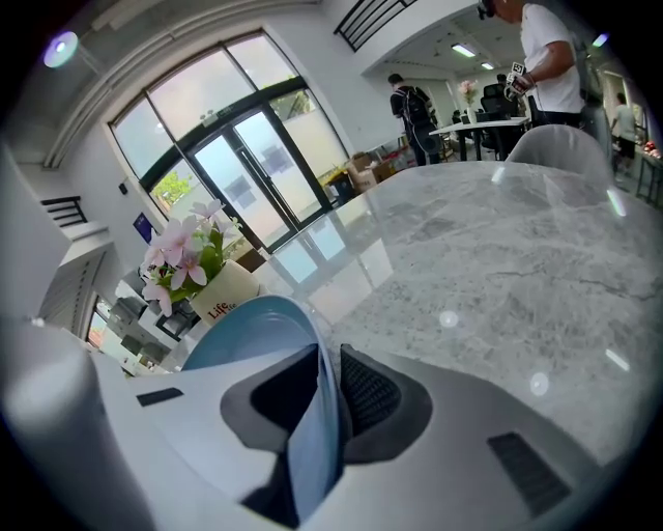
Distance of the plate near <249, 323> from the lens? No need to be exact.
171 mm
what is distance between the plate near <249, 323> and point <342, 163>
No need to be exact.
3515 mm
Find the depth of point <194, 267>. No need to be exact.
173 mm
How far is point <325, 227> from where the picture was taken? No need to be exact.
335 mm
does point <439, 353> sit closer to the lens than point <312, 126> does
yes
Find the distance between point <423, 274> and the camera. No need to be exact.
126 mm
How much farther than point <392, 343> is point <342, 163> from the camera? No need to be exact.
2751 mm
